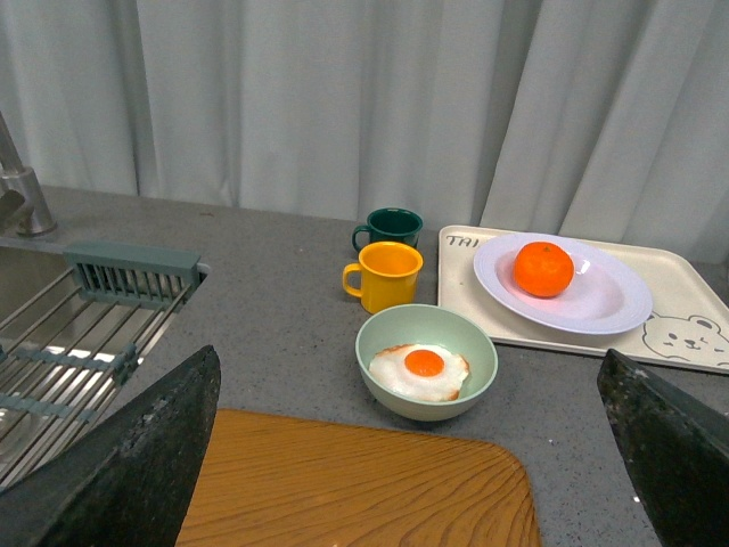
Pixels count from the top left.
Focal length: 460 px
**Question:** How wide does the orange @ (542, 264) measure?
**Answer:** 0.072 metres

**Question:** the depth at the orange @ (542, 264)?
**Answer:** 0.575 metres

**Question:** Taking depth into account, what's the distance between the orange @ (542, 264) and the plate @ (606, 301)?
**Answer:** 0.115 metres

